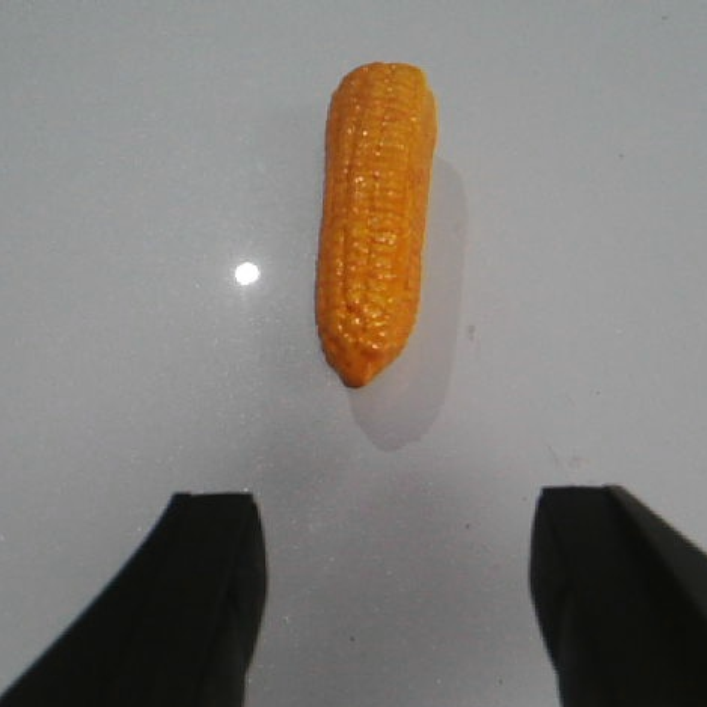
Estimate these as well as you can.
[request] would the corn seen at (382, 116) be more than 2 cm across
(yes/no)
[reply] yes
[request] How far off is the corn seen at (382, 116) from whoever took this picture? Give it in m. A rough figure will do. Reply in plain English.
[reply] The range from the camera to the corn seen at (382, 116) is 0.28 m.
